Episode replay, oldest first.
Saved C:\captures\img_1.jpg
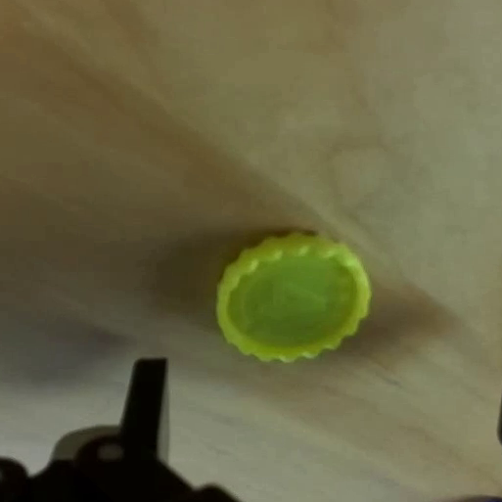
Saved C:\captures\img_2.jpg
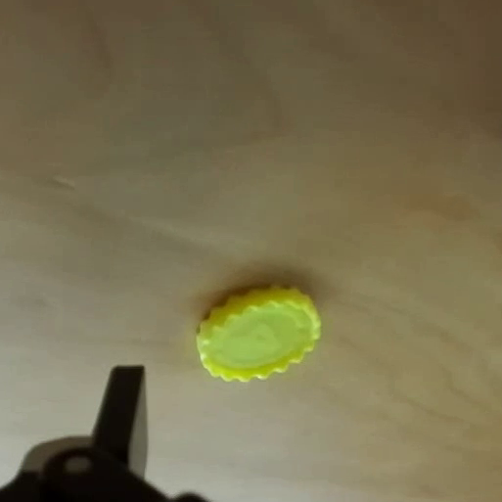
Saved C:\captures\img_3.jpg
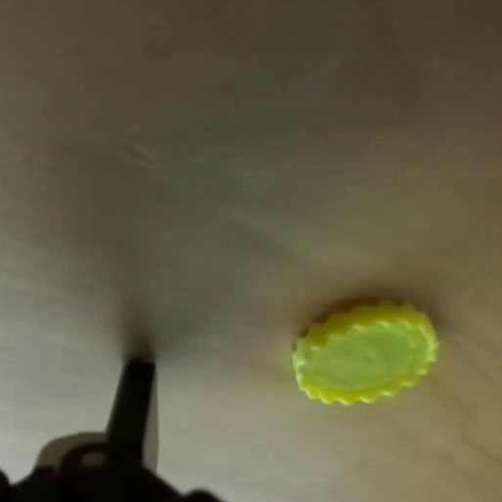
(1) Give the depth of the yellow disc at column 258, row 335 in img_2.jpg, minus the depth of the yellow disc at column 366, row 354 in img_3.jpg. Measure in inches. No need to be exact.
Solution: 1 inch
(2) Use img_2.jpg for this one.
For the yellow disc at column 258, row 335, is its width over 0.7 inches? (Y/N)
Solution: Y
